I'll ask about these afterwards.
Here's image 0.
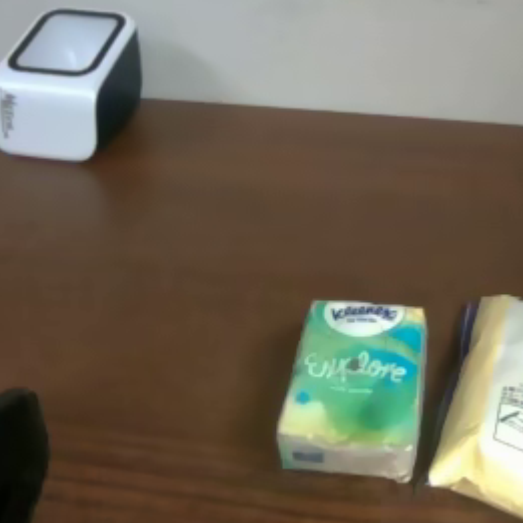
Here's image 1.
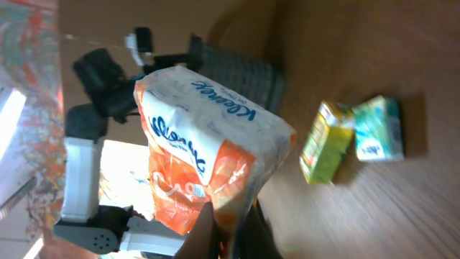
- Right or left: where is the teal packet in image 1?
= right
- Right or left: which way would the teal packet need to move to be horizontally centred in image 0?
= left
